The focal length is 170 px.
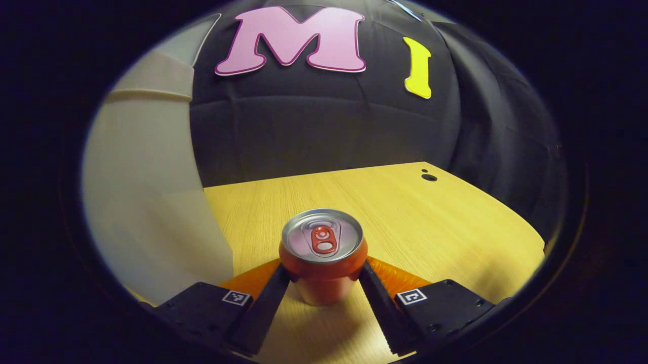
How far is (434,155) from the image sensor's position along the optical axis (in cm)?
55.6

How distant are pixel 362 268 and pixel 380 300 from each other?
0.040m

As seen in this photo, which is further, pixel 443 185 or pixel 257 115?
pixel 443 185

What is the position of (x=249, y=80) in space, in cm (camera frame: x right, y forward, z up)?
(-16.9, 25.9, 27.5)

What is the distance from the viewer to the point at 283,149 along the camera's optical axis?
40.6 centimetres

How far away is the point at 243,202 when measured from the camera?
1.164ft

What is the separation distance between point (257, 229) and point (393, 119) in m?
0.483

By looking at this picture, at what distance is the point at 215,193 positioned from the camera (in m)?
0.386

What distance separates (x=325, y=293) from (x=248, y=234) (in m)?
0.209

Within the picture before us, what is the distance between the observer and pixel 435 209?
1.029 ft

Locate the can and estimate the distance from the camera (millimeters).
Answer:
(322, 255), 93 millimeters

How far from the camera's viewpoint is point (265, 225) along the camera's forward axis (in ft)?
0.943

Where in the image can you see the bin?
(152, 197)

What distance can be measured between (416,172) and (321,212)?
19.71 inches

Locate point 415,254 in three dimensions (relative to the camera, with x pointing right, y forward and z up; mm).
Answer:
(149, 211, -125)

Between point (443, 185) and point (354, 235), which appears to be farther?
point (443, 185)

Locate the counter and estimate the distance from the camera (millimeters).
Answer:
(415, 222), 281 millimeters

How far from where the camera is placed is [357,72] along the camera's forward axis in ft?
1.000

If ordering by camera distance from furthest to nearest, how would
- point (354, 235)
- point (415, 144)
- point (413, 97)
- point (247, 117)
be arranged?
1. point (415, 144)
2. point (413, 97)
3. point (247, 117)
4. point (354, 235)

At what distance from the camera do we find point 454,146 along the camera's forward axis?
0.540m
